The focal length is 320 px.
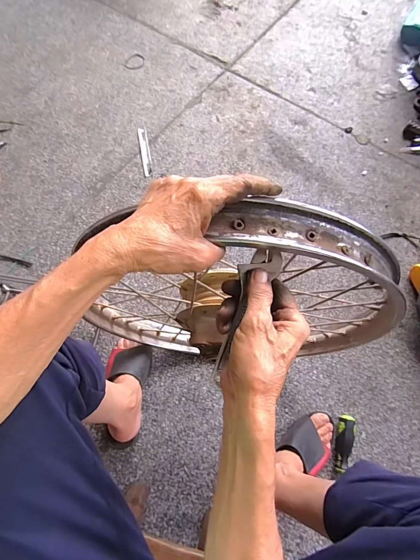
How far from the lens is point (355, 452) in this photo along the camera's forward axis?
2.102 ft

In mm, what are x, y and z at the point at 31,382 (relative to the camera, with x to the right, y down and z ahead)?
(-140, 81, 248)

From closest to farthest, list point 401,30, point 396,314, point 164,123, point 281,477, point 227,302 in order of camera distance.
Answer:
point 227,302 < point 396,314 < point 281,477 < point 164,123 < point 401,30

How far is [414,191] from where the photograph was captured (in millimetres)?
890

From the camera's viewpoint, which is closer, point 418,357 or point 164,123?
point 418,357

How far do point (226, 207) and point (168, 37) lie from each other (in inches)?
43.46

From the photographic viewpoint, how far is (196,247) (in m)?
0.260

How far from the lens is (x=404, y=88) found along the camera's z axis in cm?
104.3

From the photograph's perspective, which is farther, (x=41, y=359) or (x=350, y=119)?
(x=350, y=119)

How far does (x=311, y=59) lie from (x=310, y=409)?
109.6 centimetres

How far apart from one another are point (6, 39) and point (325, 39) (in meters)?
1.075

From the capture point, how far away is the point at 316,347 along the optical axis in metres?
0.613

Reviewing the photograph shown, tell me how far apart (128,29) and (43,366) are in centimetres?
125.7

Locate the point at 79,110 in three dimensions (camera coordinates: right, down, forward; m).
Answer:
(-0.386, -0.498, 0.965)

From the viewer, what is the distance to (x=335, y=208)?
0.875 m

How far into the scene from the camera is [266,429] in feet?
0.791

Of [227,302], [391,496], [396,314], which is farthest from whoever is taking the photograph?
[396,314]

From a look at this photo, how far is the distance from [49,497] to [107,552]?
9.1cm

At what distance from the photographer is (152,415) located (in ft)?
2.179

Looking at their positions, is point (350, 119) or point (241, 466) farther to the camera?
point (350, 119)

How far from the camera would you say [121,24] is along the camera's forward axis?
1.119 metres

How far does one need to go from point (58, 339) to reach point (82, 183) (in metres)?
0.722

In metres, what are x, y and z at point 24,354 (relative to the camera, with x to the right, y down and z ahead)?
(-0.135, 0.055, 0.231)
